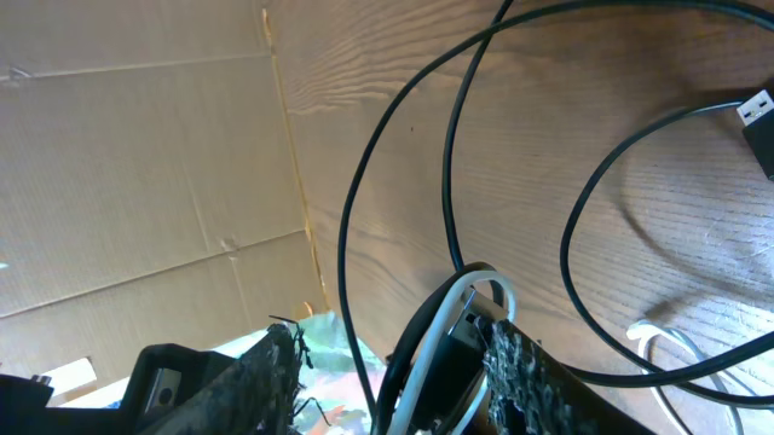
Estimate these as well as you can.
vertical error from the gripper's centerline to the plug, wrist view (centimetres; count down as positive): -3.1
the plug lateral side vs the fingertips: right
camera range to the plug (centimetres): 16.8
